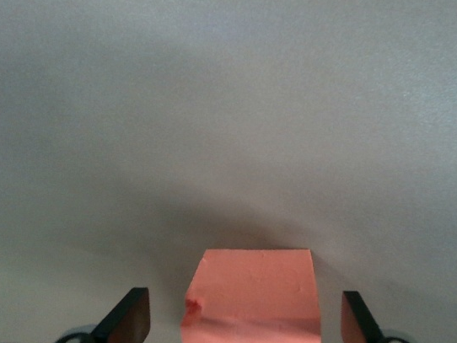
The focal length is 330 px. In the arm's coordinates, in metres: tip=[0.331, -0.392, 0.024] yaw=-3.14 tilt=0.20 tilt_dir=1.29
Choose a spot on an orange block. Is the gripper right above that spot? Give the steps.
Orange block: pixel (252, 310)
Spot straight below the gripper: (246, 307)
Error right in the picture ≈ 0.006 m
Error up in the picture ≈ 0.014 m
Picture right, in the arm's axes = (cos(yaw), sin(yaw)) = (cos(-3.14), sin(-3.14)) = (-1.000, -0.002)
Picture up, in the arm's axes = (-sin(yaw), cos(yaw)) = (0.002, -1.000)
Move = error right × picture right + error up × picture up = 0.006 × (-1.000, -0.002) + 0.014 × (0.002, -1.000) = (-0.006, -0.014) m
New position = tip + move = (0.331, -0.392) + (-0.006, -0.014) = (0.325, -0.406) m
Length of the move = √((-0.006)² + (-0.014)²) = 0.015 m
Lined up (within 0.02 m)? 0.015 < 0.02, so yes
